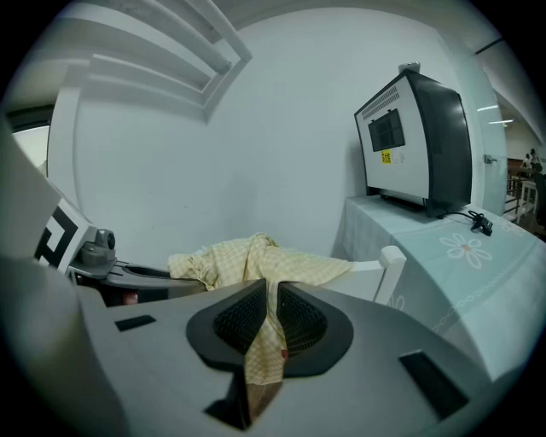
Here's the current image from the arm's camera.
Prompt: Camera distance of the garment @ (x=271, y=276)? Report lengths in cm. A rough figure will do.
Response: That's 11 centimetres.

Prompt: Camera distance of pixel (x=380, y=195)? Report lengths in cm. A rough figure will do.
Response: That's 60 centimetres.

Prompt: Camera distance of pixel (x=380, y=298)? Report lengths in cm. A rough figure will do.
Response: That's 14 centimetres.

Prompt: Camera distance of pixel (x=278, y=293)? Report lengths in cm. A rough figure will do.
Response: That's 10 centimetres.

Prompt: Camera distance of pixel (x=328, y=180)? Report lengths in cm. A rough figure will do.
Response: That's 80 centimetres.

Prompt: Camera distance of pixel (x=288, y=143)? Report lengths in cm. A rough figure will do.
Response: That's 79 centimetres.

